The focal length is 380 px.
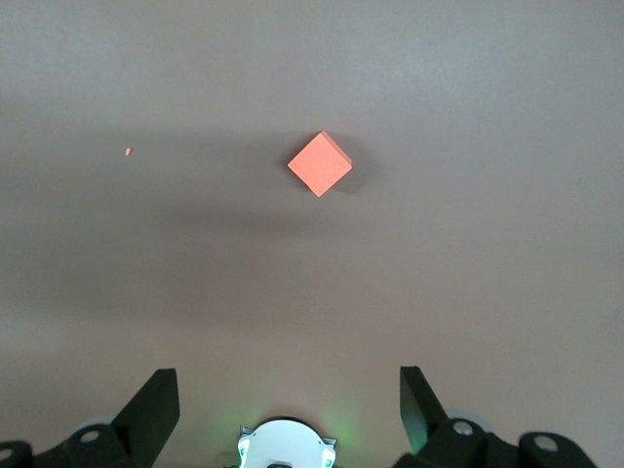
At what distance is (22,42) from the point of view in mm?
524

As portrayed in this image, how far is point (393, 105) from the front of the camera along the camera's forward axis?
1.684 feet

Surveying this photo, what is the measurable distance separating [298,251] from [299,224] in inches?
1.73

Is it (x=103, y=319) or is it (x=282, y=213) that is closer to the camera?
(x=282, y=213)

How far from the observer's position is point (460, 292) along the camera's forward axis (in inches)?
23.58

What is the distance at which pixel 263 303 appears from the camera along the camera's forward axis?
637 millimetres

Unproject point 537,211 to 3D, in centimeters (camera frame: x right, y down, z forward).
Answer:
(32.5, -3.6, 54.5)

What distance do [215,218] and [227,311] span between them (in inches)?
6.56

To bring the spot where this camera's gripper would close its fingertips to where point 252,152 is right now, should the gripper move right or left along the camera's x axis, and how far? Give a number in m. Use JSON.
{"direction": "left", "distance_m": 0.080}

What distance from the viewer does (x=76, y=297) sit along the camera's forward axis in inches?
26.14

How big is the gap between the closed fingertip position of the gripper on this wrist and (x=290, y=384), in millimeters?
570

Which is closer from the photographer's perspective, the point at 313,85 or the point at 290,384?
the point at 313,85

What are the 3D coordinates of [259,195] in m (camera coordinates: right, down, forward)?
(-0.083, -0.061, 0.573)

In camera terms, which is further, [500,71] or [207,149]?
[207,149]

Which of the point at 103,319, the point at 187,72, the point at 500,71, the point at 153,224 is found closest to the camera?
the point at 500,71

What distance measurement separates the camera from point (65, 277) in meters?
0.651

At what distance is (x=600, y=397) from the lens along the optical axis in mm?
643

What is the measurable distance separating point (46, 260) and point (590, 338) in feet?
3.015

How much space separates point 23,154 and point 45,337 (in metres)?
0.344

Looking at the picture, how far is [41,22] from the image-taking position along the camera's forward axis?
513mm

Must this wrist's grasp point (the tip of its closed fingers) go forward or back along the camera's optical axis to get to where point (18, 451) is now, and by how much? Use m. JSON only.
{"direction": "back", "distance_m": 0.068}

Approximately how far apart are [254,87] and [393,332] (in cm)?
44.2

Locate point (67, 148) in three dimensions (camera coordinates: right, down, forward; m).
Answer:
(-0.377, -0.133, 0.572)

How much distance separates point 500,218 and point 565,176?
10.1cm

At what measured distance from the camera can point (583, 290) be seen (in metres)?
0.580

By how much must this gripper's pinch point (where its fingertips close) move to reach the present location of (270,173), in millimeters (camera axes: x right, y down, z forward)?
(-54, -152, 396)

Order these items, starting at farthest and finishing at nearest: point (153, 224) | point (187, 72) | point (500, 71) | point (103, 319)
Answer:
point (103, 319), point (153, 224), point (187, 72), point (500, 71)
